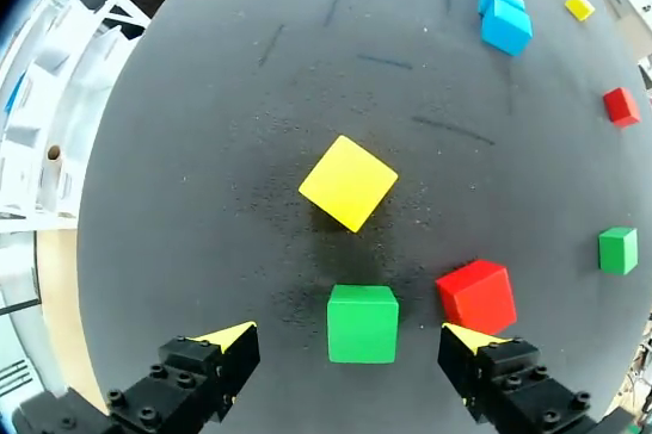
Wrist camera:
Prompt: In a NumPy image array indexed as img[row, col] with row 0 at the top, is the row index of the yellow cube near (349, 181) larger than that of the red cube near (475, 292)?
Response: No.

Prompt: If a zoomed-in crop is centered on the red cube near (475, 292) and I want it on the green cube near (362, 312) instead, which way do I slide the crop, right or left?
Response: Left.

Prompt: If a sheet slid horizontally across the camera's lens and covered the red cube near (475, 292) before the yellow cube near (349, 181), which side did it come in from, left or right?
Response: Right.

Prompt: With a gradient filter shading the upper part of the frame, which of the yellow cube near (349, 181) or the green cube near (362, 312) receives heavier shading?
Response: The yellow cube.

